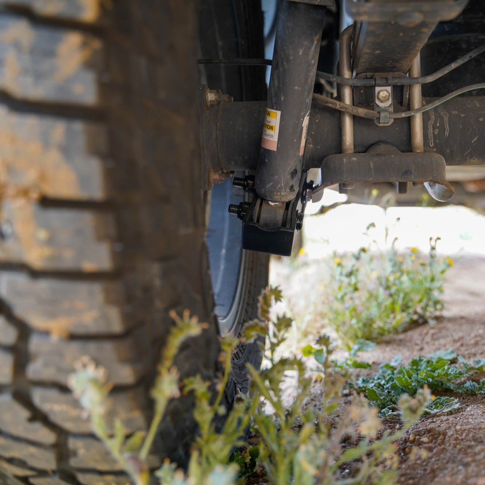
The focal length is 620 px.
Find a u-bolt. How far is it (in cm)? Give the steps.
Pixel: (346, 96)
Edge pixels: (345, 27), (348, 189)
Size in the image = √((348 − 345)² + (189 − 27)²) = 162 px
Actual size ≈ 20.5 cm
Depth = focal length × actual size ÷ size in the image = 620 × 20.5 ÷ 162 = 78.5 cm
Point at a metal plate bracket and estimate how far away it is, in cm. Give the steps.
Pixel: (383, 166)
Edge pixels: (320, 168), (445, 166)
Size in the image = √((445 − 320)² + (168 − 166)²) = 125 px
Actual size ≈ 15.4 cm
Depth = focal length × actual size ÷ size in the image = 620 × 15.4 ÷ 125 = 76.4 cm
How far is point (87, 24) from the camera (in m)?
0.508
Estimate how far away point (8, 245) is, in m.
0.522
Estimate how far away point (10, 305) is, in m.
0.530
